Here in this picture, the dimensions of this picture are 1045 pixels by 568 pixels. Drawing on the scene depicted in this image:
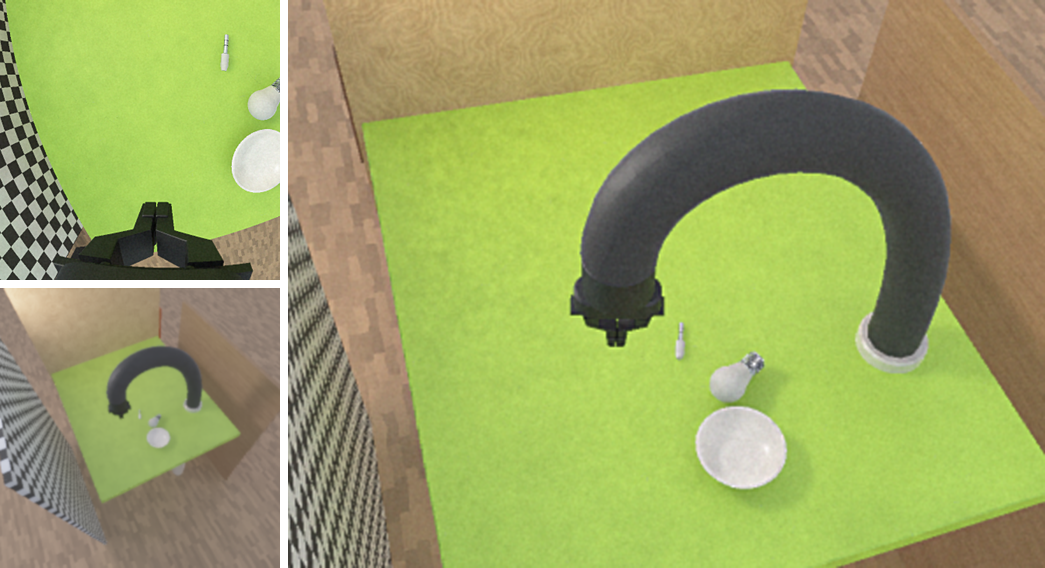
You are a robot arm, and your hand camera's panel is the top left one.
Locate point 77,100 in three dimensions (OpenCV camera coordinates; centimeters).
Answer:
(-10.0, -6.2, 31.9)

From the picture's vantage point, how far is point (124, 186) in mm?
346

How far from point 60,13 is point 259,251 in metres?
1.890

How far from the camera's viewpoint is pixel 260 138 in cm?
28.6

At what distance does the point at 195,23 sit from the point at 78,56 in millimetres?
183

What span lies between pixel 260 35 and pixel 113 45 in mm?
222

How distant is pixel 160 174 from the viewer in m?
0.331

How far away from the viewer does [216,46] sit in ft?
0.877

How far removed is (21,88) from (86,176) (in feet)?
1.133

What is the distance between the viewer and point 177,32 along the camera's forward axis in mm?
271

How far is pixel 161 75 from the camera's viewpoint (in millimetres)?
291

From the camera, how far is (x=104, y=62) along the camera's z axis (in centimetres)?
29.8

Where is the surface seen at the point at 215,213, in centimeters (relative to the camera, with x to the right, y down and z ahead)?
(12.9, 13.1, 33.7)

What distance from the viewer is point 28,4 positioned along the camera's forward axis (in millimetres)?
287

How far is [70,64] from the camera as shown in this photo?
0.306 meters

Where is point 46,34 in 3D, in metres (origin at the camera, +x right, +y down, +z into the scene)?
(-0.160, -0.172, 0.298)
